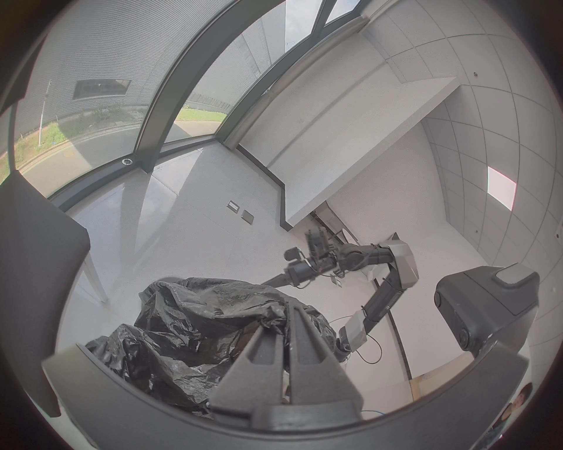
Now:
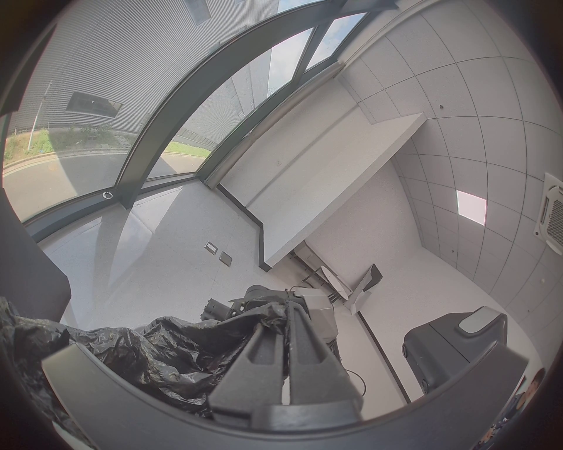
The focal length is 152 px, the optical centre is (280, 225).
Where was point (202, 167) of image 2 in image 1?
[219, 129]
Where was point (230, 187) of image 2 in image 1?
[251, 147]
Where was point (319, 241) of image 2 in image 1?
[341, 204]
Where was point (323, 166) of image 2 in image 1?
[348, 125]
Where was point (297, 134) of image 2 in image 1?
[319, 90]
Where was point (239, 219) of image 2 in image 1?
[260, 179]
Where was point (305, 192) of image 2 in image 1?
[328, 151]
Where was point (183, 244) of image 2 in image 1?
[205, 203]
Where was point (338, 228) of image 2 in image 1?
[362, 191]
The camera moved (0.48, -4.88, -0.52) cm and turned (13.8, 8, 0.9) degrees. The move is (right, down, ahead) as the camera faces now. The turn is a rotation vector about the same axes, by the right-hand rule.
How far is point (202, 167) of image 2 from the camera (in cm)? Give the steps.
Same point in image 1: (219, 129)
Lens distortion: too large to triangulate
Depth by eye ≈ 202.6 cm
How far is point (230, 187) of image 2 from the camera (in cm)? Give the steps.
Same point in image 1: (251, 147)
Lens distortion: too large to triangulate
Depth by eye ≈ 250.4 cm
